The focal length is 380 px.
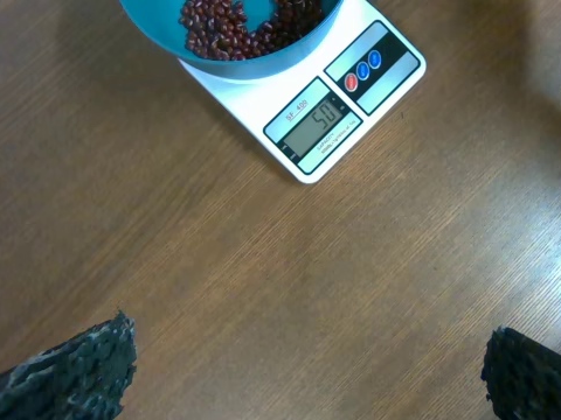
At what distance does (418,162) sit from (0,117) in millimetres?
389

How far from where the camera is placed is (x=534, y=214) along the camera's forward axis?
30.8cm

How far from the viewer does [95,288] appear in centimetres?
34.6

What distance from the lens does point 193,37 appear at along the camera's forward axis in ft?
1.04

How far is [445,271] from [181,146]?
0.26 metres

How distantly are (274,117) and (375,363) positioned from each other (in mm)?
223

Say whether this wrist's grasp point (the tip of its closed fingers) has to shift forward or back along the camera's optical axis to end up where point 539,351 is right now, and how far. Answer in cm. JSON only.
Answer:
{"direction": "back", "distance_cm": 2.0}

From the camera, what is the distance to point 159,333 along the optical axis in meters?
0.33

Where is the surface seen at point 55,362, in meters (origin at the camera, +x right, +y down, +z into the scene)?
(-0.042, 0.028, 0.074)

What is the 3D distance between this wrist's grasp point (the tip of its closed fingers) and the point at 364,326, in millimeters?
237

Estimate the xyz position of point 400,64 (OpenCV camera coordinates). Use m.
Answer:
(0.104, -0.126, 0.320)

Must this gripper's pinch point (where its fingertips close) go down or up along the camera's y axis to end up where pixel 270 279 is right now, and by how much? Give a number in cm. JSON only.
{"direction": "down", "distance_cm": 2.6}

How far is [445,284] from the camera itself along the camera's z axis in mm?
310

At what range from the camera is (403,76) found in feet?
1.05

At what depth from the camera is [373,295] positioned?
0.32 m

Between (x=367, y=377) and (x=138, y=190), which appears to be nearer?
(x=367, y=377)

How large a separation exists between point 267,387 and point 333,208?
161 mm

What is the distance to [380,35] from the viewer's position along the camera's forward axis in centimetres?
32.2

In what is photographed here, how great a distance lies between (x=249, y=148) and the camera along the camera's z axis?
0.34m

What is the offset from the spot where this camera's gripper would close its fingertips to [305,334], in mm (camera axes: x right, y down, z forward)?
(13, 71, 224)

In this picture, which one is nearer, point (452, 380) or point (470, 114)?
point (452, 380)

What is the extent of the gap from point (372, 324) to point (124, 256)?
22.3cm

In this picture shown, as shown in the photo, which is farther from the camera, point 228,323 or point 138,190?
point 138,190

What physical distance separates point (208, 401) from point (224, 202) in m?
0.17

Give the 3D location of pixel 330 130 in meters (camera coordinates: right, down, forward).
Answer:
(0.042, -0.068, 0.320)
